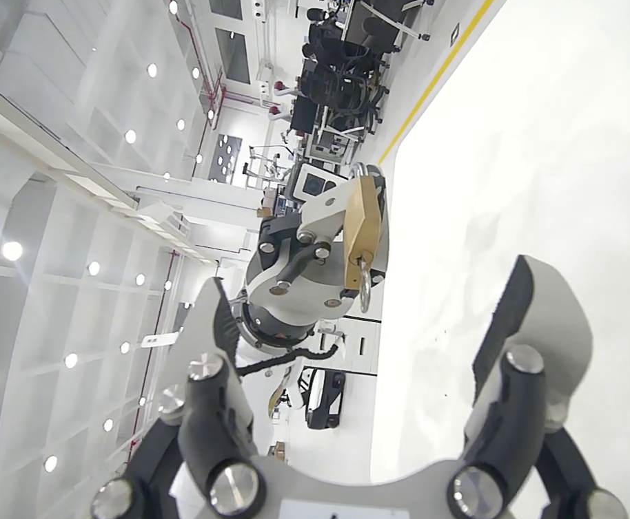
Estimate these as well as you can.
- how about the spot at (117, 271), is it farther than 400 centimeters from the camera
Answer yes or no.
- yes
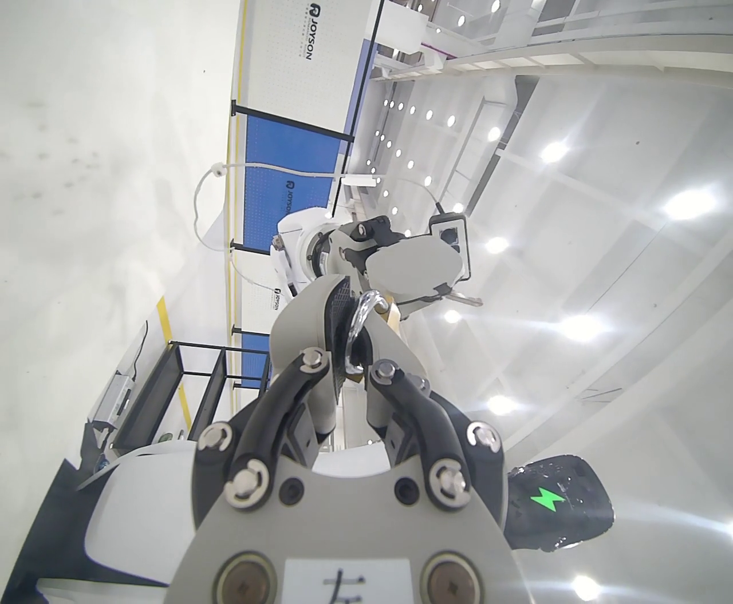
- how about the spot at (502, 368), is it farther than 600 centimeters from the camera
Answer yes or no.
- yes
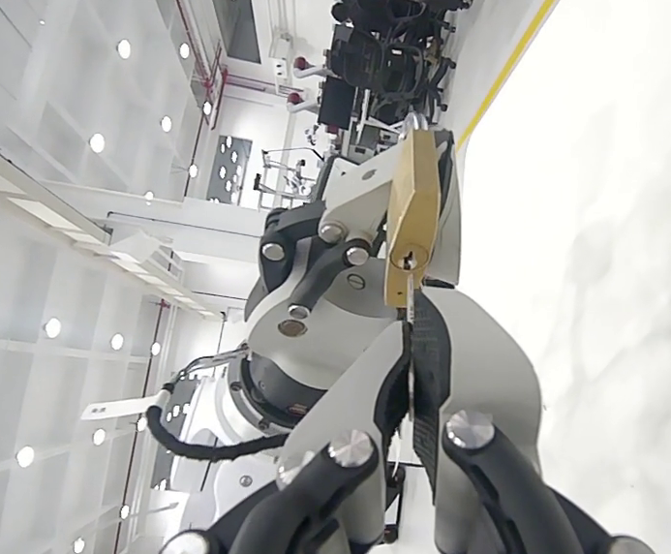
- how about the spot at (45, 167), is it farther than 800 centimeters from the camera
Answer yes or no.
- no
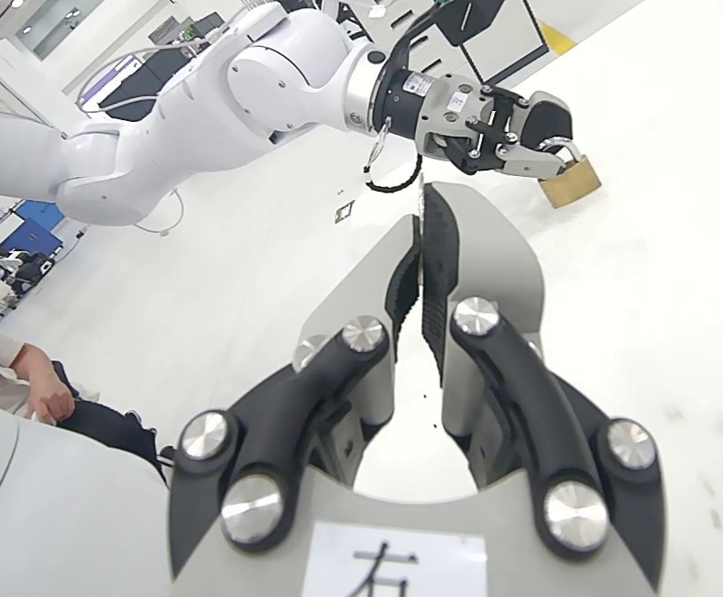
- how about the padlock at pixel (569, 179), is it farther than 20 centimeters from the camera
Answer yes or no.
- yes
